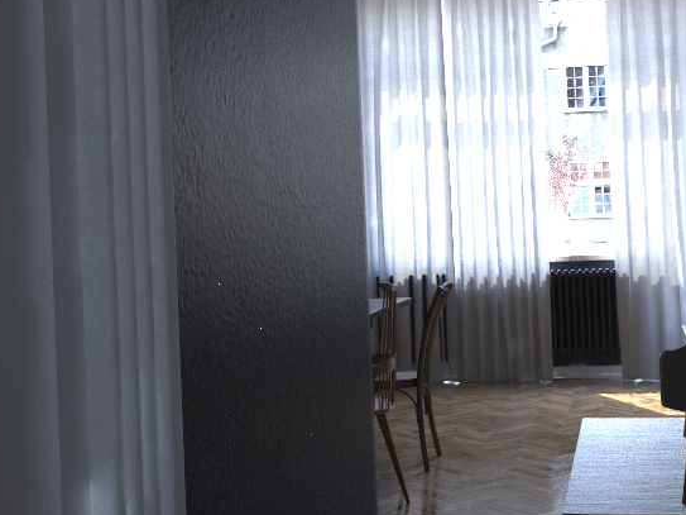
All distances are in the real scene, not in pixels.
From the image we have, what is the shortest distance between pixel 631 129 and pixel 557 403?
1.93 metres

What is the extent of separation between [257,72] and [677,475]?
3.54 meters

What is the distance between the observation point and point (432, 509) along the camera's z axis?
428 centimetres

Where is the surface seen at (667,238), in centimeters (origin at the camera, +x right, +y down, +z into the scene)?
(213, -12, 724)

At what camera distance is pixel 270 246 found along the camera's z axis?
1651 mm

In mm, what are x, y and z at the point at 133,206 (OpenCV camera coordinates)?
(-204, -50, 1105)

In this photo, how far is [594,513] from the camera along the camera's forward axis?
4085mm

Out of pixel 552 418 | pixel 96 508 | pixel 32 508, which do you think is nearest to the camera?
pixel 32 508

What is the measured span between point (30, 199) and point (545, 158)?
6.68 m

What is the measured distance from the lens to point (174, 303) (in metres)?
1.14

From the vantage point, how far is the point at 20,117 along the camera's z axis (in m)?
1.03

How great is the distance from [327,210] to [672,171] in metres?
5.75

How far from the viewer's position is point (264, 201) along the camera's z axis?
5.34ft

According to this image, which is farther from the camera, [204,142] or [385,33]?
[385,33]

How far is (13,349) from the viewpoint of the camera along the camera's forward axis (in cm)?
101

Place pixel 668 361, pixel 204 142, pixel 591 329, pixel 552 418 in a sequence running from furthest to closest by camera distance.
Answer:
pixel 591 329 > pixel 552 418 > pixel 668 361 > pixel 204 142

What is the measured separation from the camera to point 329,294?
6.42 feet

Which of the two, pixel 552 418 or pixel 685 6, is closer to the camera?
pixel 552 418

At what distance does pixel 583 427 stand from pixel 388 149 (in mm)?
2719

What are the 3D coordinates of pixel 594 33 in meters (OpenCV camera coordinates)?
(1.76, -1.57, 7.73)

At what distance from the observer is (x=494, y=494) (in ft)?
14.7

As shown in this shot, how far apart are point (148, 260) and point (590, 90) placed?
7008 mm

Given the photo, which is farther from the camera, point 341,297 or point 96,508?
point 341,297
